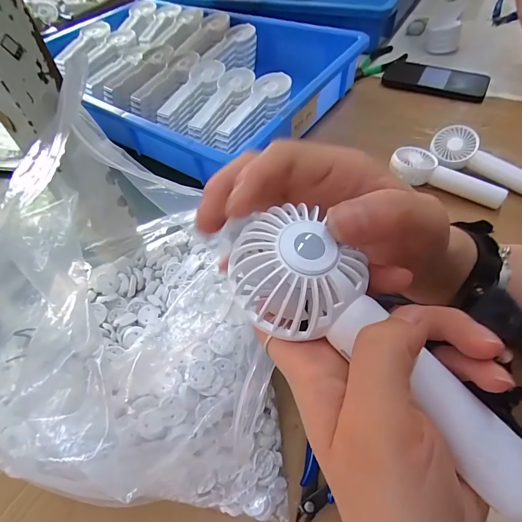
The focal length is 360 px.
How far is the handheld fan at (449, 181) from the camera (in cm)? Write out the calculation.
Edge pixels: (392, 154), (500, 208)
Actual size: about 16.0 cm
Size in pixels = sqrt((500 - 392)^2 + (208 - 154)^2) = 121 px
Depth = focal length * actual size / size in pixels = 360 * 16.0 / 121 = 47.6 cm
